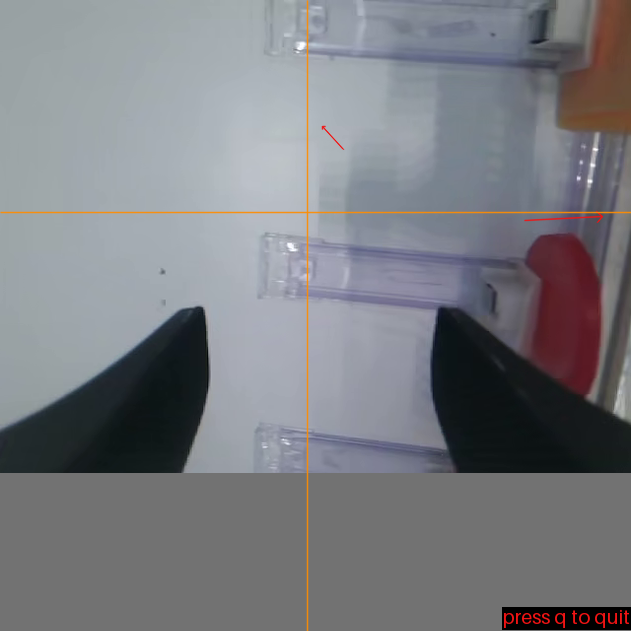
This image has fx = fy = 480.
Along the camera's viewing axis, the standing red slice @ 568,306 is 7.9 inches out.
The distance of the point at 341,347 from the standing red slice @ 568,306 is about 5.4 inches.
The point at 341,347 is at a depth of 11.7 inches.
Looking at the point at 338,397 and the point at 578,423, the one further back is the point at 338,397.
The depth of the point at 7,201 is 11.9 inches.
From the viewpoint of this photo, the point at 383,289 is 11.3 inches away.
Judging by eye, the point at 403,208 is 10.8 inches from the camera.
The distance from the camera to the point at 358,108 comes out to 10.5 inches.
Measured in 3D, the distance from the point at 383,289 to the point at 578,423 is 8.6 inches.
